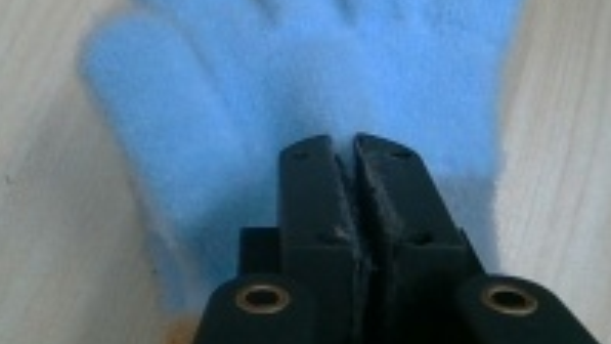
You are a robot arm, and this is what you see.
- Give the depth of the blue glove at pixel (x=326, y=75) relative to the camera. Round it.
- about 12 centimeters
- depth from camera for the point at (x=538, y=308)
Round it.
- about 7 centimeters
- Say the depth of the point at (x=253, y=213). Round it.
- about 11 centimeters
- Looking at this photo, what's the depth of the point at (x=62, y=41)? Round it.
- about 15 centimeters
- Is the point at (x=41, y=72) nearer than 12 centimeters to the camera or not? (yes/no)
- no
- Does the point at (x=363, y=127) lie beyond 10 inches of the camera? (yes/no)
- no
